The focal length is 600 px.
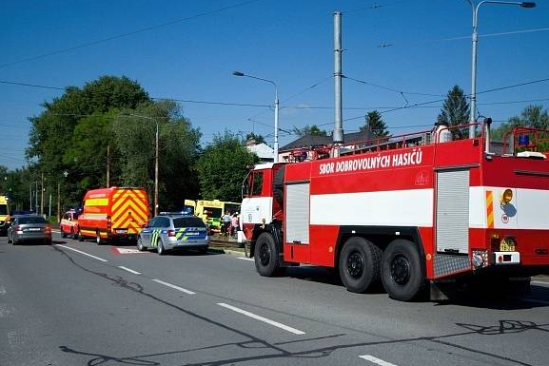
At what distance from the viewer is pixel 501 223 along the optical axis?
379 inches

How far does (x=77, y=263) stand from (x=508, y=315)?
1410cm

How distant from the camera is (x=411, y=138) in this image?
1155cm

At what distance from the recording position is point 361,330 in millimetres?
8293

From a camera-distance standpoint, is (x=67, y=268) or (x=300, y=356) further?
(x=67, y=268)

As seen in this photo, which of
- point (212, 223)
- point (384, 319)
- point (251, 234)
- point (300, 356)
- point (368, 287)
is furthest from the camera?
point (212, 223)

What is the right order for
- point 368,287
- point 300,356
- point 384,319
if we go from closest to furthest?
point 300,356 → point 384,319 → point 368,287

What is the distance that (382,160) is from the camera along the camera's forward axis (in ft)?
38.2

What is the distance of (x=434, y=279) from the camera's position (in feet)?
33.2

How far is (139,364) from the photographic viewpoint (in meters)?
6.42

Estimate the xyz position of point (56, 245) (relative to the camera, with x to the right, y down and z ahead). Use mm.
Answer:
(-10850, 3128, 29843)

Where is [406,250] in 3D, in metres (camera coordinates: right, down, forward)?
(2.38, 1.21, 10.81)

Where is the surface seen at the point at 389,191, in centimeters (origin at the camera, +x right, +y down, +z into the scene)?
(216, 16, 1131)

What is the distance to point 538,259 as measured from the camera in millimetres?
10082

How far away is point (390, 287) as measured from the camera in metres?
11.2

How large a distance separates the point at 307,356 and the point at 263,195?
956 cm

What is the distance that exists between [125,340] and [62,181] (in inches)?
2652

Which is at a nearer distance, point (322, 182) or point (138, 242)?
point (322, 182)

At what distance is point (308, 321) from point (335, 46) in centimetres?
1301

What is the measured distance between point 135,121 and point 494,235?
51.2 meters

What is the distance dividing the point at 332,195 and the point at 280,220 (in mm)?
2741

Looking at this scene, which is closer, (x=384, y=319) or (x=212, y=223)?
(x=384, y=319)

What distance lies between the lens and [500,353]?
22.6 feet
